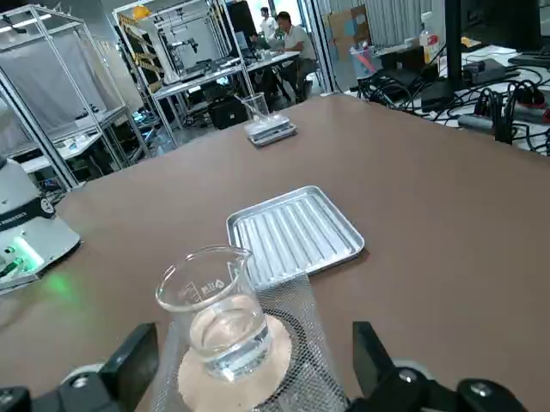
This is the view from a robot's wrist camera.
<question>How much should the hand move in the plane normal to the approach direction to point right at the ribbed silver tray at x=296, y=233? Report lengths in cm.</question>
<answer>right by 4.2cm / down by 3.8cm</answer>
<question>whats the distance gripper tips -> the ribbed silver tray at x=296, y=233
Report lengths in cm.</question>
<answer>41.2cm</answer>
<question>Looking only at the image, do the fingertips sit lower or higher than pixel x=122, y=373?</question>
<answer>higher</answer>
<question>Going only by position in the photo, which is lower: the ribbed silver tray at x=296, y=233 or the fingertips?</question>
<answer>the fingertips</answer>
